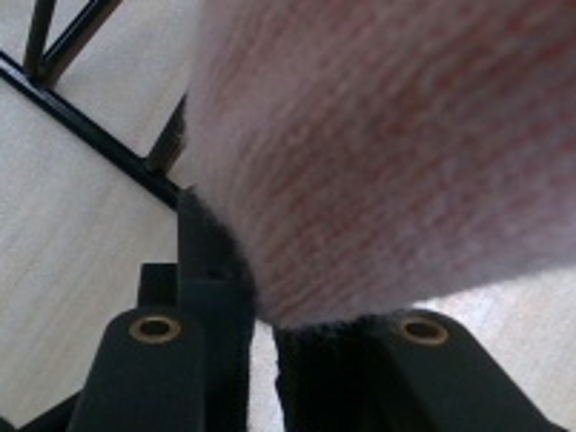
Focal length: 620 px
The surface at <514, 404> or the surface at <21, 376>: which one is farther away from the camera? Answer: The surface at <21, 376>.
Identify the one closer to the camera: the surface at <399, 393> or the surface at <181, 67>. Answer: The surface at <399, 393>.
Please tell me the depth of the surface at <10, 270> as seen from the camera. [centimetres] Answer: 12.5 centimetres.
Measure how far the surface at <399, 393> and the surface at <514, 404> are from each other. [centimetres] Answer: 1.1 centimetres.
